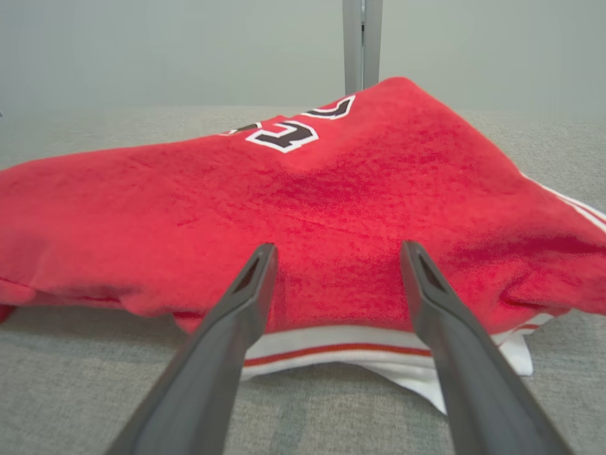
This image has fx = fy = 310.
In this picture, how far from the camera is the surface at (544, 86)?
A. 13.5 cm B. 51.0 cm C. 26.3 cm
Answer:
B
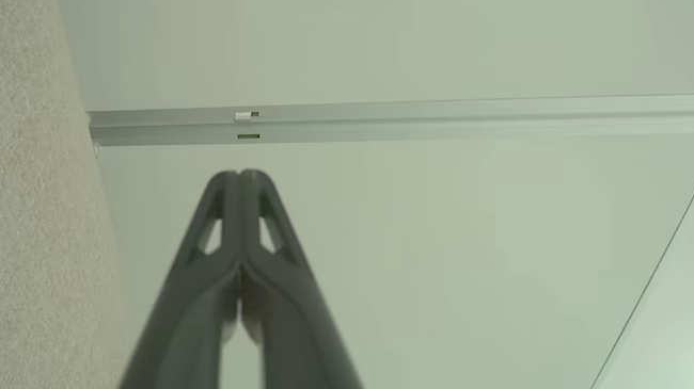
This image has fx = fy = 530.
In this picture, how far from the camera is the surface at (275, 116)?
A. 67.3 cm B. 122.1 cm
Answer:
A
